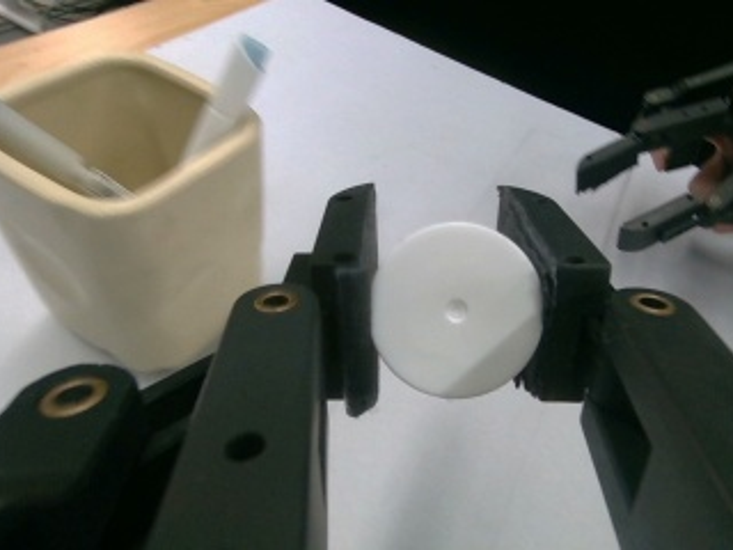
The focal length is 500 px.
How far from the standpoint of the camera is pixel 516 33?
55.8 cm

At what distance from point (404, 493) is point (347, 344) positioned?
156mm

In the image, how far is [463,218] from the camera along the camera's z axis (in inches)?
13.48

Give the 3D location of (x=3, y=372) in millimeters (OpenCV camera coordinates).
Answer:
(-159, 43, 229)

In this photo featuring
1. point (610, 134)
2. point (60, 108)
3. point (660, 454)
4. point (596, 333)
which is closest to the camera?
point (660, 454)

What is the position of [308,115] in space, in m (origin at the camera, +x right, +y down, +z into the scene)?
(-0.045, -0.124, 0.392)

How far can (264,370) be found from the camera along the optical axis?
6.5cm

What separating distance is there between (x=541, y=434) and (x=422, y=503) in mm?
73

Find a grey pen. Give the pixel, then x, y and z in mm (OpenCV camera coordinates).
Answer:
(8,127), at (-120, -50, 175)

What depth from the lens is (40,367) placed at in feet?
0.764

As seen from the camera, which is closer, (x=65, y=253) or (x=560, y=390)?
(x=560, y=390)

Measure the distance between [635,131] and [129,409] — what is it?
295 mm

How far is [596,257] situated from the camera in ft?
0.274

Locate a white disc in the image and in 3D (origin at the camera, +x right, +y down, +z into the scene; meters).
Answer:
(456, 312), at (0.016, 0.007, 0.089)

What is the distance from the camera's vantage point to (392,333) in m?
0.090

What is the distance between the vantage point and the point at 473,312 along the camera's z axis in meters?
0.088

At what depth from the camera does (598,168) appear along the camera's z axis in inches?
10.74

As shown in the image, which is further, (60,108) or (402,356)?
(60,108)

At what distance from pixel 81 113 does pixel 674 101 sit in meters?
0.303
